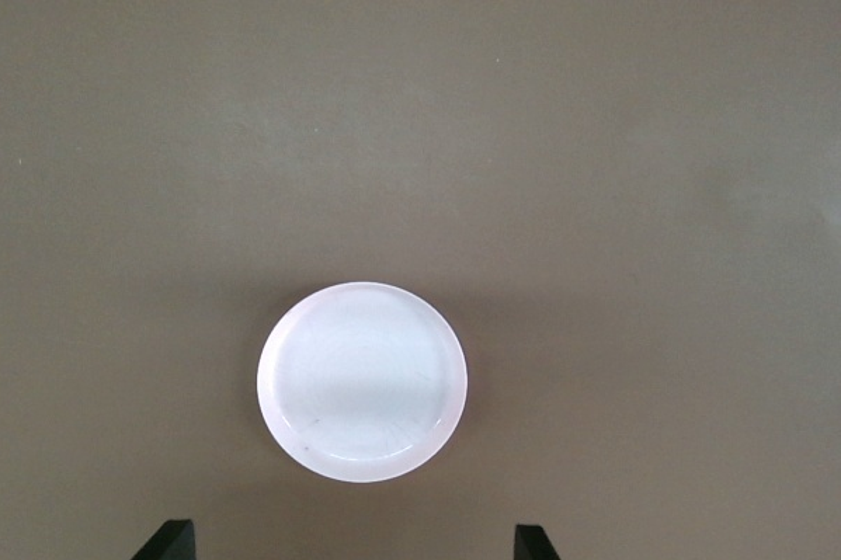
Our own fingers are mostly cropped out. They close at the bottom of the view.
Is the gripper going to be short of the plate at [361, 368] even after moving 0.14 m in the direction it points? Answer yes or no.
Yes.
